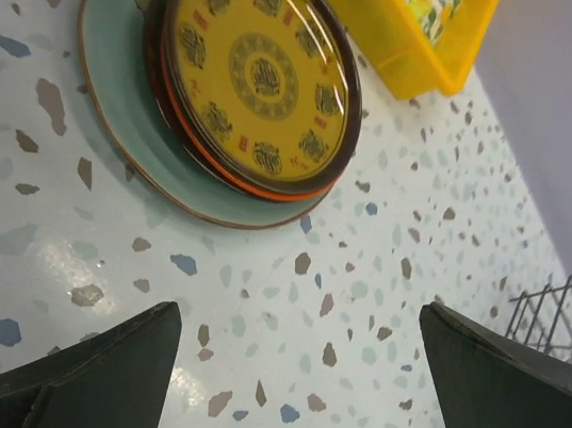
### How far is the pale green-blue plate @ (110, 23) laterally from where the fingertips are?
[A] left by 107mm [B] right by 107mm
[A]

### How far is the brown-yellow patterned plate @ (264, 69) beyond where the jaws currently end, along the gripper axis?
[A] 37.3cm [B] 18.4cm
[B]

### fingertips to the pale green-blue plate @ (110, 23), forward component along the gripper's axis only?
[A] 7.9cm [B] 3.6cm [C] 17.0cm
[C]

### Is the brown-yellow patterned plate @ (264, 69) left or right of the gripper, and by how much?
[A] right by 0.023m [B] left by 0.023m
[B]

